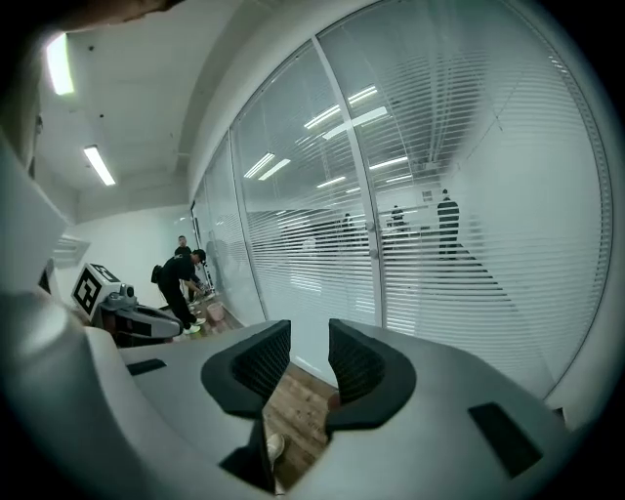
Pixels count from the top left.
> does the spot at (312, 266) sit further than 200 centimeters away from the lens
No.
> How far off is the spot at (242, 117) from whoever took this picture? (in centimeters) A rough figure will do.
That's 102 centimeters.
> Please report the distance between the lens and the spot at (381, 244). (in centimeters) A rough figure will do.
Maybe 58 centimeters.
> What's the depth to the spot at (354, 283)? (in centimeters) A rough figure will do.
70 centimeters or so.
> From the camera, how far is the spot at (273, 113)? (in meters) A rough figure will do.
0.78 meters.
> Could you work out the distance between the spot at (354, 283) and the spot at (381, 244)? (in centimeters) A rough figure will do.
My estimate is 24 centimeters.
